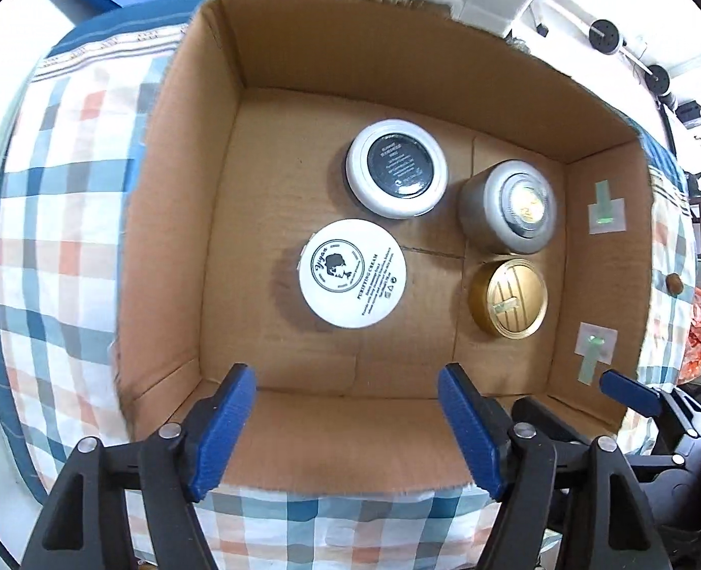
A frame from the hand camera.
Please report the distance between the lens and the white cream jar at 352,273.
19.0cm

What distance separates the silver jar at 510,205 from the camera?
18.6cm

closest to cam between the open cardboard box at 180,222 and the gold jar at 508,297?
the open cardboard box

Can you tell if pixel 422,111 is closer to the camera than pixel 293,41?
no

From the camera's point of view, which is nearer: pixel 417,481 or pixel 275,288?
pixel 417,481

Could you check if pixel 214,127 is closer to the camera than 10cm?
no

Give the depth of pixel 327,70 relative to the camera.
18.7cm

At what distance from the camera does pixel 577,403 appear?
21.4cm

